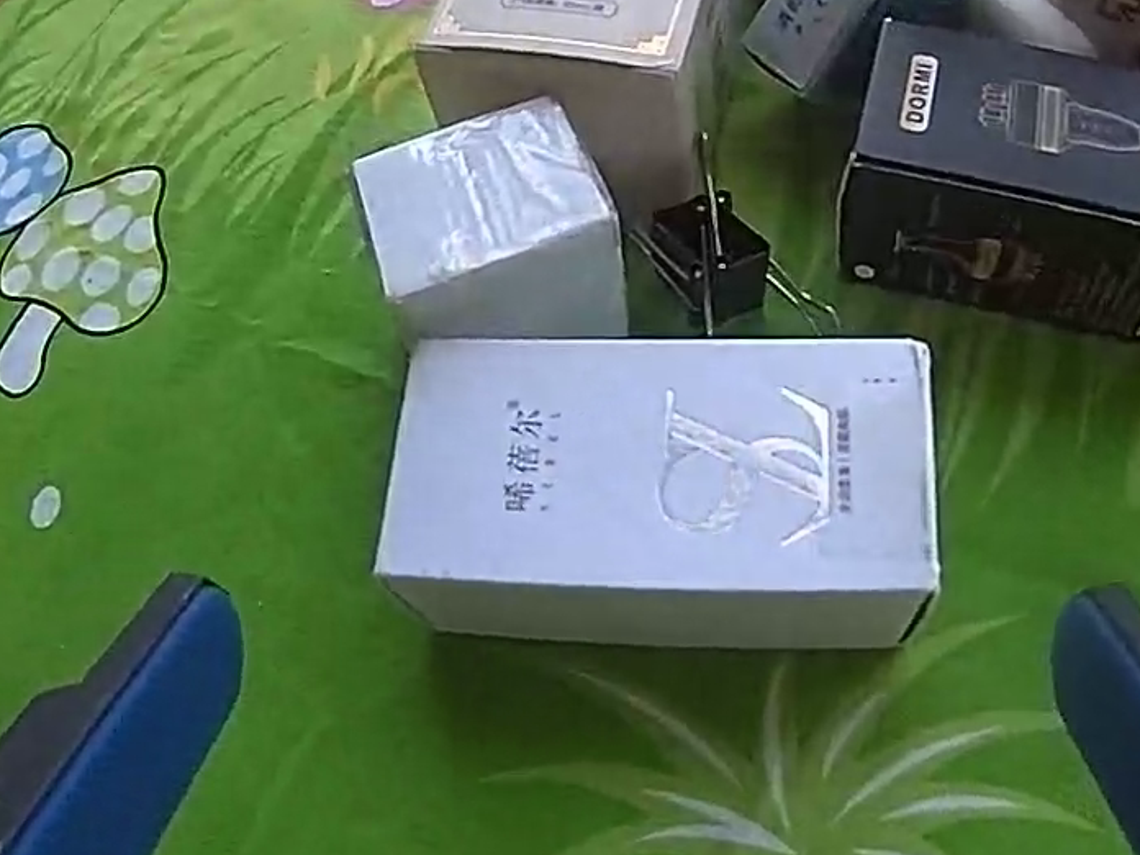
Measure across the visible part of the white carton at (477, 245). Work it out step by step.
Real span ≈ 4.0 cm
Opposite edges: (380, 273), (613, 208)
Span in pixels = √((613 - 380)² + (273 - 208)²) = 242 px
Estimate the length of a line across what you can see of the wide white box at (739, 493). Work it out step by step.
Real span ≈ 8.2 cm
Opposite edges: (387, 493), (934, 493)
Span in pixels = 934 - 387 = 547 px
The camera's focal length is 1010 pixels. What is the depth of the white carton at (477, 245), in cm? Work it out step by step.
Distance = focal length · real span / span in pixels = 1010 · 4.0 / 242 = 16.7 cm
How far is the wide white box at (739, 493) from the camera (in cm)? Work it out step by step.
Distance = focal length · real span / span in pixels = 1010 · 8.2 / 547 = 15.1 cm
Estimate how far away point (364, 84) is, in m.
0.24
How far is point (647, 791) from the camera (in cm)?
15.4
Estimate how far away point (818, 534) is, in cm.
14.0
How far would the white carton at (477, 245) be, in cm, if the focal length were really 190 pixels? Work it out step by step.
Distance = focal length · real span / span in pixels = 190 · 4.0 / 242 = 3.1 cm
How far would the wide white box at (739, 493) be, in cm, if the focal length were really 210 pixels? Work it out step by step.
Distance = focal length · real span / span in pixels = 210 · 8.2 / 547 = 3.1 cm
